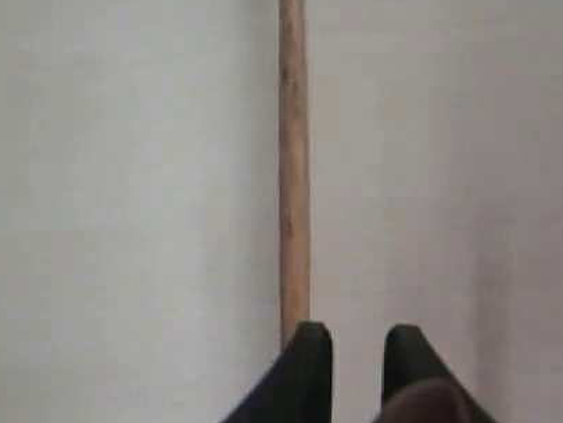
In the real scene, the surface at (334, 35) and the surface at (93, 92) are separated by 6 centimetres, point to point.
As far as I can tell, the surface at (398, 276) is 17 centimetres from the camera.
The depth of the surface at (22, 266) is 18 centimetres.
The distance between the lens and the surface at (93, 92) is 18 centimetres.
Looking through the camera, the surface at (343, 214) is about 17 centimetres away.
The Euclidean distance from the surface at (22, 266) to the surface at (122, 315) measures 3 centimetres.
Relative to the camera, the surface at (122, 315) sits at a depth of 18 centimetres.
Seen from the camera, the surface at (334, 35) lies at a depth of 17 centimetres.
